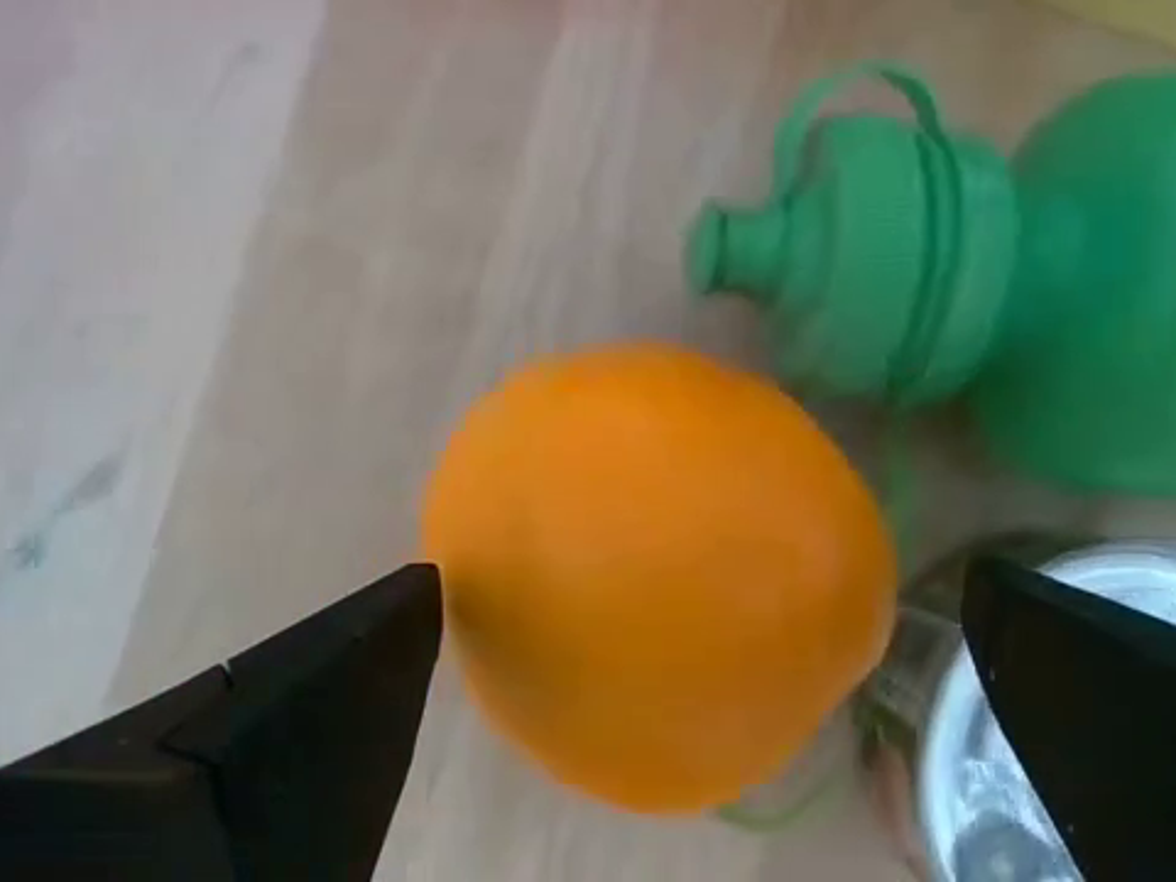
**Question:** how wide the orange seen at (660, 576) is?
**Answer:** About 7.1 centimeters

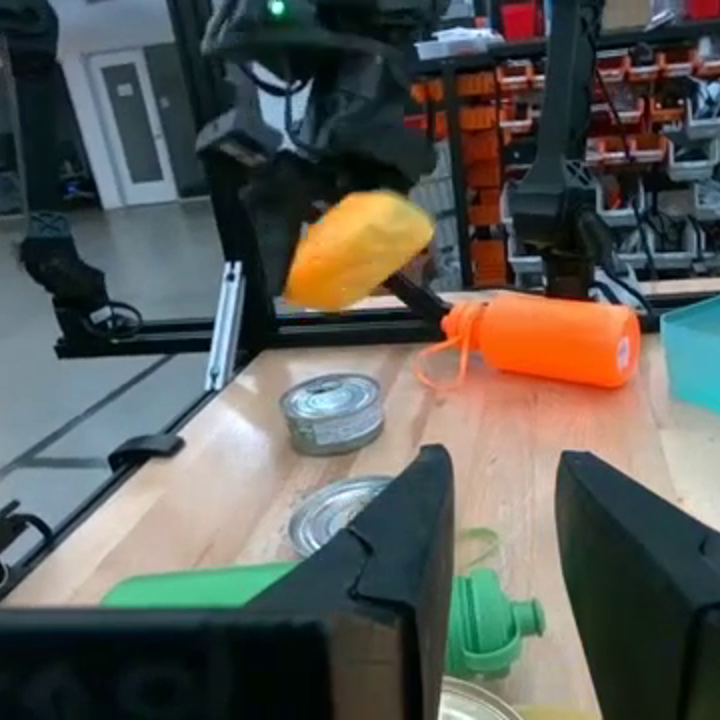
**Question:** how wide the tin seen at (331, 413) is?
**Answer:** About 7.5 centimeters

